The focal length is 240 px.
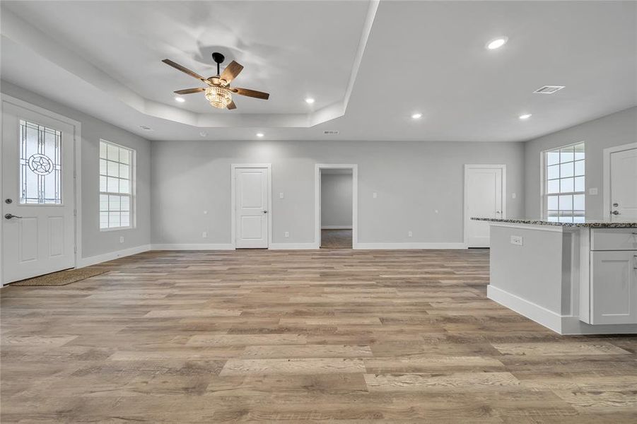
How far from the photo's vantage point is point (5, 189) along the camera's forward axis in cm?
303

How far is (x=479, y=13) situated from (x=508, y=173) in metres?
5.30

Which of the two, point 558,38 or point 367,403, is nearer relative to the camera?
point 367,403

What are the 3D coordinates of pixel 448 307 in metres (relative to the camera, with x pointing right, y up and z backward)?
(1.31, -0.96, -2.44)

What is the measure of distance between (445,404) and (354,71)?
3316mm

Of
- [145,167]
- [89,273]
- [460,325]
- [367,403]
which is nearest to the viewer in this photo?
[367,403]

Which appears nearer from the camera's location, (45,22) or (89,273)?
(45,22)

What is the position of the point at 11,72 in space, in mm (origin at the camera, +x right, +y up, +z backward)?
(-3630, 1652, -2867)

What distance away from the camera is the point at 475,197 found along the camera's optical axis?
5965mm

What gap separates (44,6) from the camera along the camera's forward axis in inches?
89.3

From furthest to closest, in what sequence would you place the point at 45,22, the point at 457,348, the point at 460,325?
the point at 45,22 → the point at 460,325 → the point at 457,348

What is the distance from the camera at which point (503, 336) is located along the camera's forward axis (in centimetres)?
188

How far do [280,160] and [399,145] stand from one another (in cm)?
295

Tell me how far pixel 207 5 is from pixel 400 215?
17.1 ft

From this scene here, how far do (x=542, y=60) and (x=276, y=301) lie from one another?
388cm

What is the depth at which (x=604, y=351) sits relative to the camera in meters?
1.68

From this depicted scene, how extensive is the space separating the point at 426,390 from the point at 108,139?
616 centimetres

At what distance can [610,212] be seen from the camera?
13.7 ft

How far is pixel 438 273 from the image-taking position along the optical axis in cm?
368

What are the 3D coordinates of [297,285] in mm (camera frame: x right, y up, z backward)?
(-273, -951, -3121)

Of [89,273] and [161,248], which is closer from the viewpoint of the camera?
[89,273]

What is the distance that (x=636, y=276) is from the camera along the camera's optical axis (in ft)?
6.15

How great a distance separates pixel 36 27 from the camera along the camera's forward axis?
2.52 metres
